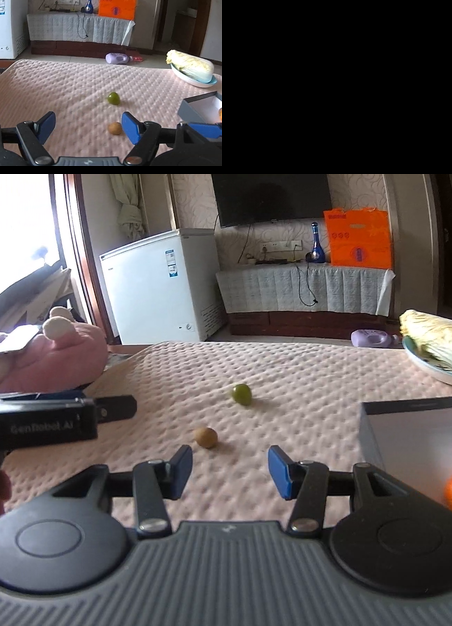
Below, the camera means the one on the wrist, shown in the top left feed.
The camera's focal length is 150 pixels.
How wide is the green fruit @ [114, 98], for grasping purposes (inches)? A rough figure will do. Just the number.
1

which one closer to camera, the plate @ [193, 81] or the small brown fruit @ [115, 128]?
small brown fruit

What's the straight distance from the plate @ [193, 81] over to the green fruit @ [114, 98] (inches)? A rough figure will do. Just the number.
12

